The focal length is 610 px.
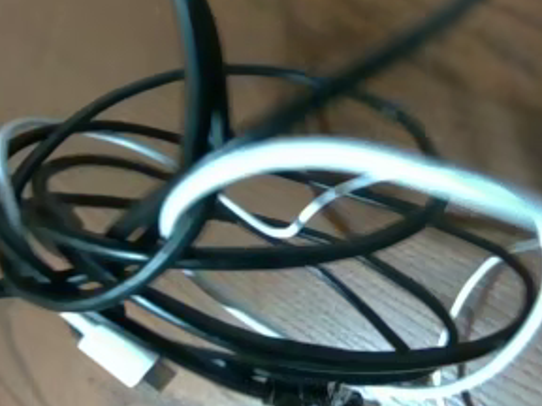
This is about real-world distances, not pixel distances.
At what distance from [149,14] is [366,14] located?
129mm

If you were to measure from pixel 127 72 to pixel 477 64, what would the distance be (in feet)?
0.631

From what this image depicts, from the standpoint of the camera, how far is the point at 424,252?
9.97 inches

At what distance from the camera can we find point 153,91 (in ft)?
1.108

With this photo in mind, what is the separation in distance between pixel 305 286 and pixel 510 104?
11.8 centimetres

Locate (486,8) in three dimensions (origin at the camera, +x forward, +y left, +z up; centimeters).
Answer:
(25.2, -8.9, 8.0)

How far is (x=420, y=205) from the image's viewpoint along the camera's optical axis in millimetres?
254

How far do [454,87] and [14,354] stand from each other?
0.296m

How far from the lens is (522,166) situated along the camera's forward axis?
0.238 m

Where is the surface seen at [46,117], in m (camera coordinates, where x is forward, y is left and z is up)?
(0.378, 0.135, 0.051)

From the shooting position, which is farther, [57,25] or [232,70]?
[57,25]

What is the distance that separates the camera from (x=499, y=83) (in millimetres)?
246

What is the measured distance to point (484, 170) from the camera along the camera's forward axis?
246 mm

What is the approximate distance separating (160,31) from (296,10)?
0.273 feet

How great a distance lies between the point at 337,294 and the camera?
0.271 m

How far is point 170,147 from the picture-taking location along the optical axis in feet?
1.076

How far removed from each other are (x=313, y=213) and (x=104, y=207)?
0.129 metres

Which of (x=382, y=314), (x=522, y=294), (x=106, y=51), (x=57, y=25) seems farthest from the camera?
(x=57, y=25)

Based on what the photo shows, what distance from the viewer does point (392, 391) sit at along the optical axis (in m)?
0.253

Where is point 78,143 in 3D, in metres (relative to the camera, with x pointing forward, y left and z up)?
(0.359, 0.110, 0.034)

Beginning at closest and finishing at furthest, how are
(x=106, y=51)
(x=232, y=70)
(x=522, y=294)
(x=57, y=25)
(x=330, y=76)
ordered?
(x=522, y=294) → (x=330, y=76) → (x=232, y=70) → (x=106, y=51) → (x=57, y=25)

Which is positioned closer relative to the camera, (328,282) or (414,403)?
(414,403)

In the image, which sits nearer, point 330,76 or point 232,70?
point 330,76
